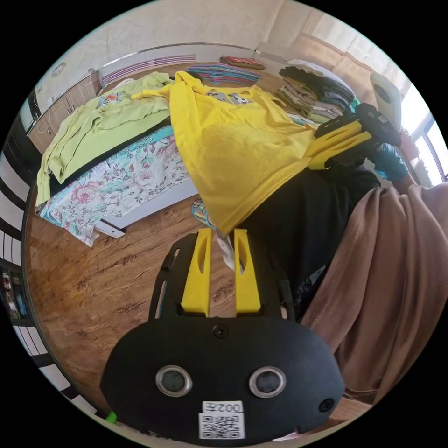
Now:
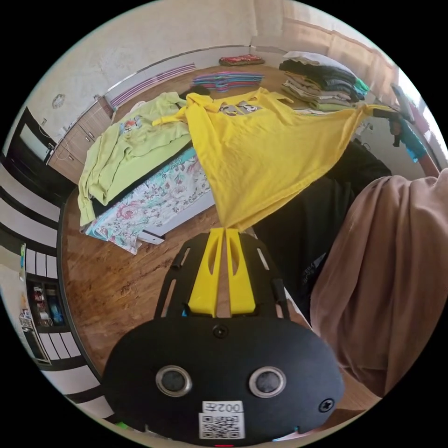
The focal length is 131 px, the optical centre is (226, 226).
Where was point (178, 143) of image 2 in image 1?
[153, 119]
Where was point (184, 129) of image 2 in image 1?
[163, 104]
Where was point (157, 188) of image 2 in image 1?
[119, 170]
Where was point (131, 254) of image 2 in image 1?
[87, 246]
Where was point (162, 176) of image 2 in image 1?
[127, 155]
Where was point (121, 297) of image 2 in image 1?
[78, 293]
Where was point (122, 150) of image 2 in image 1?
[91, 119]
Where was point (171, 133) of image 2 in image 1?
[148, 107]
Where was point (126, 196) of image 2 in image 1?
[84, 174]
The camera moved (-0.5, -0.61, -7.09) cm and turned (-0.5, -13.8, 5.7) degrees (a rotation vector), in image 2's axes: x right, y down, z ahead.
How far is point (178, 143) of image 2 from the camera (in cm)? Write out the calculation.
Match in image 1: (153, 119)
Lens distortion: too large to triangulate
Depth ≈ 36.6 cm
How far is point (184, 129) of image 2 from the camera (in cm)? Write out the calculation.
Match in image 1: (163, 104)
Lens distortion: too large to triangulate
Depth ≈ 34.7 cm
